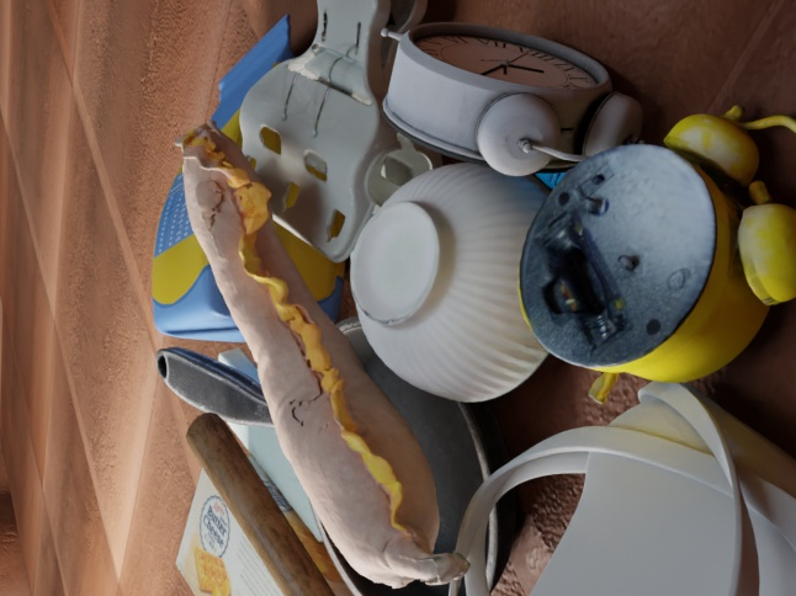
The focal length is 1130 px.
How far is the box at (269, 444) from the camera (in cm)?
84.5
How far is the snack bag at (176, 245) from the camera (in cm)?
80.3
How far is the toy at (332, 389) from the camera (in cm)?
57.1
